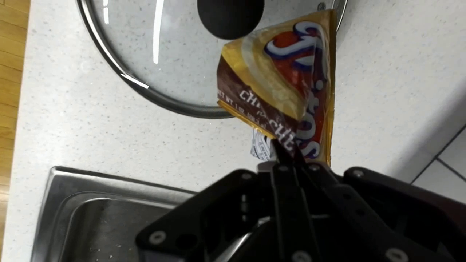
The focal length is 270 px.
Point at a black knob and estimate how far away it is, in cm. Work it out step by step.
Position in the image: (230, 16)
Opposite edges: (201, 20), (260, 20)
Size in pixels = 260 - 201 = 59 px
Physical size ≈ 5.2 cm
Distance from the camera = focal length · physical size / size in pixels = 270 · 5.2 / 59 = 23.8 cm
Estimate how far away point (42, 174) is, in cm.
35.5
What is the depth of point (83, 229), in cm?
43.8
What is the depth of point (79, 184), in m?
0.373
